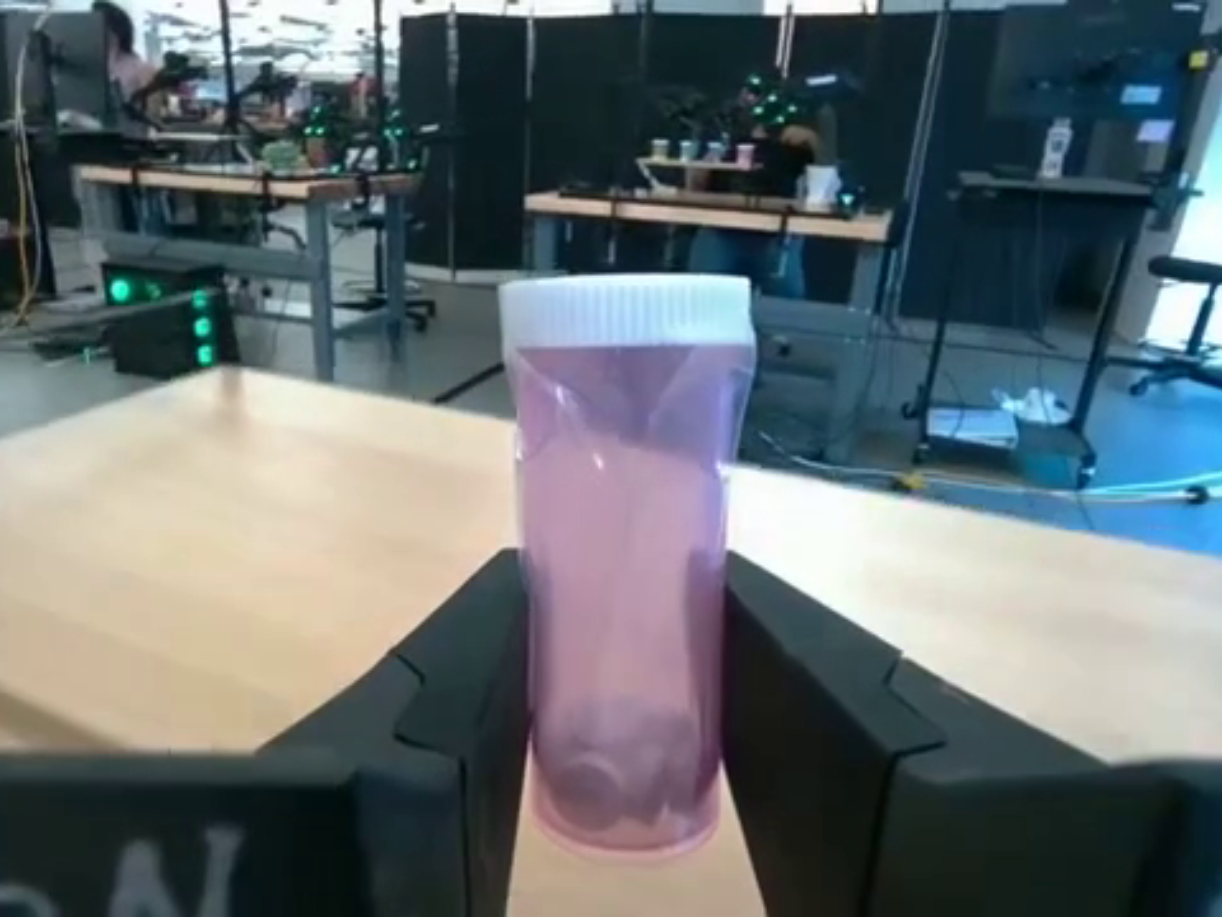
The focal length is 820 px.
Which object is smaller, the pink bottle or the white cap at [596, 309], in terms of real physical size?
Answer: white cap
What 3D move in camera directions (left/right, up/down, forward/back) takes the white cap at [596, 309] to the position of the pink bottle at [630, 352]? Give it in metres.
Answer: 0.003 to the right, 0.004 down, 0.000 forward
